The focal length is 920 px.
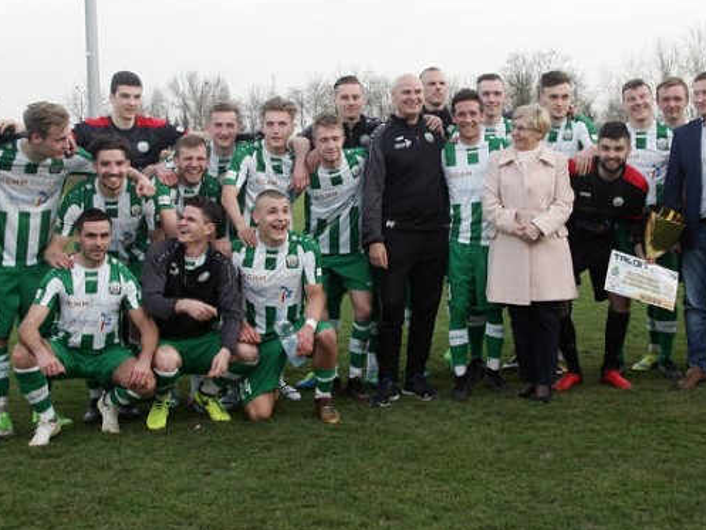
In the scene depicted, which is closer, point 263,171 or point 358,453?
point 358,453

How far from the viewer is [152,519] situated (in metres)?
3.94

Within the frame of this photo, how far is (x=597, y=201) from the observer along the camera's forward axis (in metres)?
5.92

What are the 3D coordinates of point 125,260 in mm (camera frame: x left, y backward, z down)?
(1426, -5882, -30)

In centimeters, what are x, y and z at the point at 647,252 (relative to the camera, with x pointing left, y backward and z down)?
(-191, -587, -8)

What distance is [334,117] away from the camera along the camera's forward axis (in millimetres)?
5731

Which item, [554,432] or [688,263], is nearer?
[554,432]

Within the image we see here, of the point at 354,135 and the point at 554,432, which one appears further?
the point at 354,135

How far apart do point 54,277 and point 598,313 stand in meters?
5.42

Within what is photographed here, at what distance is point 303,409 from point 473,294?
1307 mm

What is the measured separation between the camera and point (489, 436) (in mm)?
4914

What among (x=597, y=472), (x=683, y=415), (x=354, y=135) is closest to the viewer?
(x=597, y=472)

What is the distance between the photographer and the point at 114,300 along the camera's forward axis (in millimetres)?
5368

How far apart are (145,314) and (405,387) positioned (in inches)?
67.5

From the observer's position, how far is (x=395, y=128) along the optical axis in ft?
18.7

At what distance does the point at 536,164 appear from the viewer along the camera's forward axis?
18.1 feet

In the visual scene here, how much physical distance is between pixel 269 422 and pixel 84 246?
145cm

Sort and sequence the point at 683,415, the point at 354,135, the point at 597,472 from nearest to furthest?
the point at 597,472 → the point at 683,415 → the point at 354,135

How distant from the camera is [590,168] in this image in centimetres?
586

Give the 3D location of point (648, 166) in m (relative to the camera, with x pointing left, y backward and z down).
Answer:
(-2.03, -6.20, -0.67)

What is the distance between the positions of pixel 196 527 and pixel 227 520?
131 mm

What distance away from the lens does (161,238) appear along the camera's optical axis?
572cm

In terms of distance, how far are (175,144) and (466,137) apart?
186 cm
